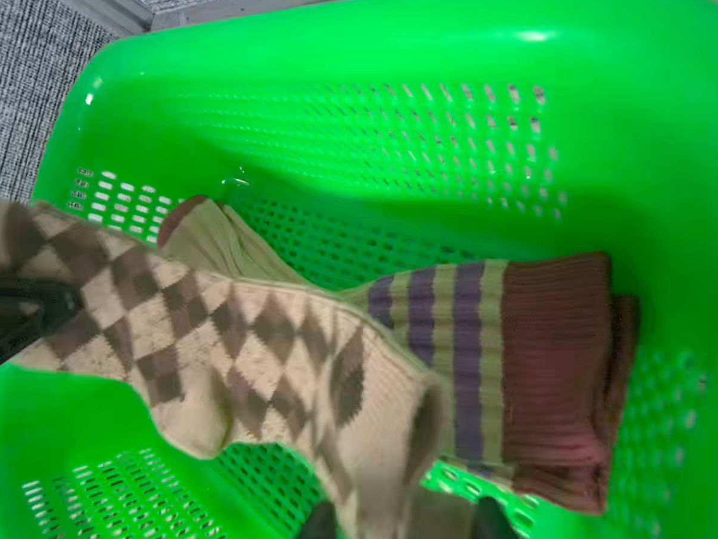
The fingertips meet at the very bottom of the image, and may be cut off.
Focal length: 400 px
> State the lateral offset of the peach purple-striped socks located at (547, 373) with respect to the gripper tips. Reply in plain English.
Lining my fingers up with the peach purple-striped socks located at (547, 373) takes a sideways move of 5.0 centimetres to the right.
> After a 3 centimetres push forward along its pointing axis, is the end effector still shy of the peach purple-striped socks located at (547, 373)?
Yes
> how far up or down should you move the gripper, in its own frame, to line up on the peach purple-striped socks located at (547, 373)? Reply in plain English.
In the wrist camera image, the vertical offset of the peach purple-striped socks located at (547, 373) from the gripper's pointing line is 0.1 centimetres up.
